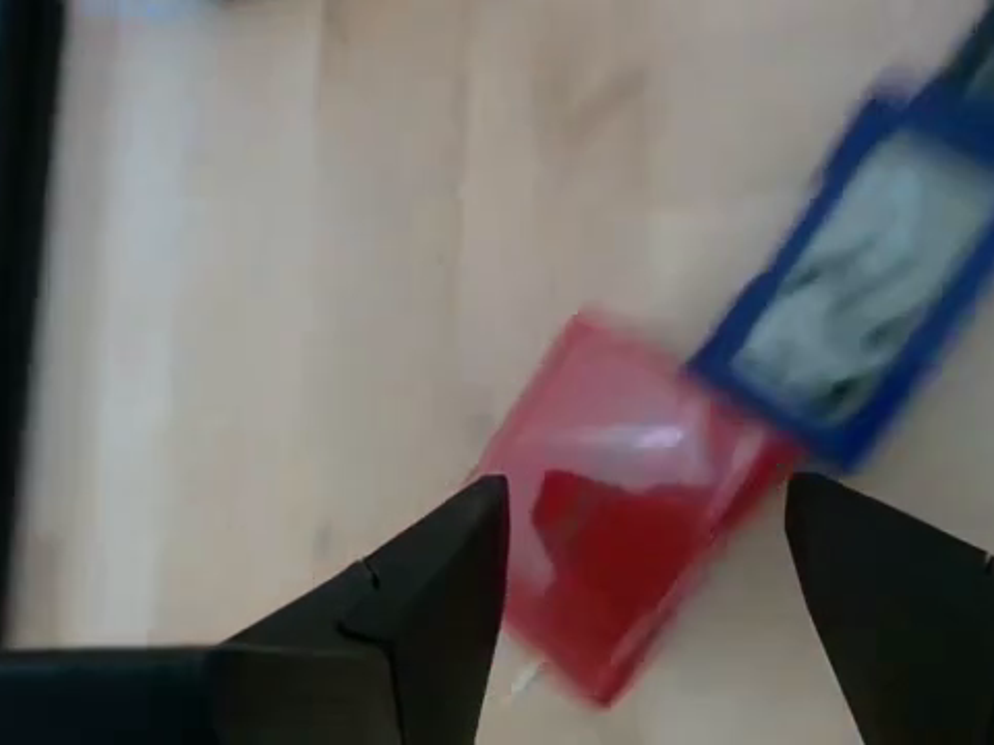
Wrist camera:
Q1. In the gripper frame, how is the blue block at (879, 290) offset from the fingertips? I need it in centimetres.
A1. 4.1 centimetres right, then 3.0 centimetres up, then 1.8 centimetres forward

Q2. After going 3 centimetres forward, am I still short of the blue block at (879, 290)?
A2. nope

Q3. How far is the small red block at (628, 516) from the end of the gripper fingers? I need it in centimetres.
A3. 0.6 centimetres

